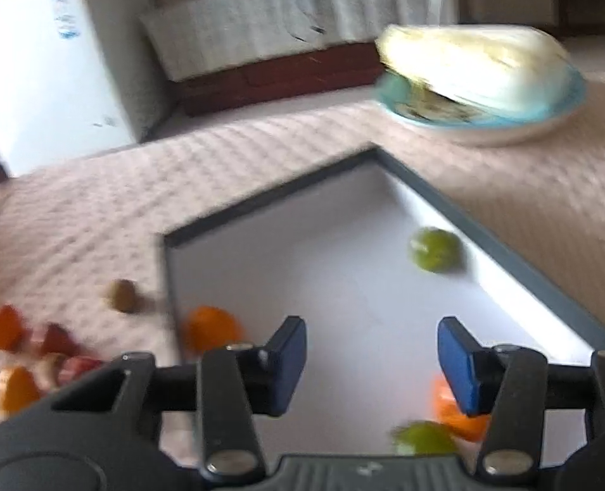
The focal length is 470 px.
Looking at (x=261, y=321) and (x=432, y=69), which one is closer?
(x=261, y=321)

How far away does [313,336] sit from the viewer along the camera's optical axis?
26.6cm

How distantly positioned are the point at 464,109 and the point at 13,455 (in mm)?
447

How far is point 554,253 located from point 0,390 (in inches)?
14.79

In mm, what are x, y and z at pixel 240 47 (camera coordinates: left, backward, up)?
(262, -1721, 770)

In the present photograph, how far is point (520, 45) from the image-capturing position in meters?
0.339

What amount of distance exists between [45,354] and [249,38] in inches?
64.85

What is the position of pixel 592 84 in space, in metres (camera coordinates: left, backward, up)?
(-0.311, -0.418, 0.174)

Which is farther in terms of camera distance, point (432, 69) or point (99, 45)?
point (99, 45)

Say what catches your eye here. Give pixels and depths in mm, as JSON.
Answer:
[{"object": "box", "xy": [523, 267], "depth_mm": 210}, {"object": "green fruit", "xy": [434, 249], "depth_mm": 265}]

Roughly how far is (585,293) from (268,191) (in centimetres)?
22.1

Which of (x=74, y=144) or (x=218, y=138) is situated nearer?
(x=218, y=138)

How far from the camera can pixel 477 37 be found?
37.1cm

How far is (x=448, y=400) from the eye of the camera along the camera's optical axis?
0.181 meters

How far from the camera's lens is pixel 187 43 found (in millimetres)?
1744

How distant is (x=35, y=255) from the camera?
436mm

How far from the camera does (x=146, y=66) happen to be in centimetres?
188.2

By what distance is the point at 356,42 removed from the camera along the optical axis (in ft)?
5.313
